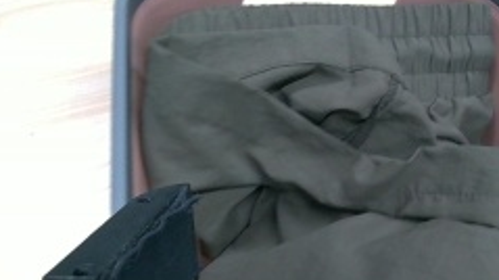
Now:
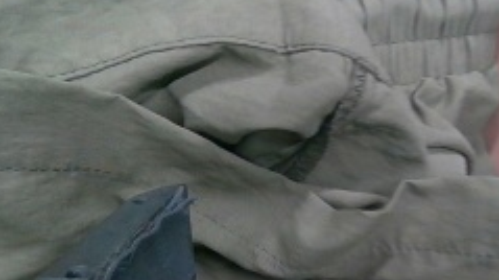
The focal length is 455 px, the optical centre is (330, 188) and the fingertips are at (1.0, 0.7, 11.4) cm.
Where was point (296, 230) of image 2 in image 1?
[353, 178]
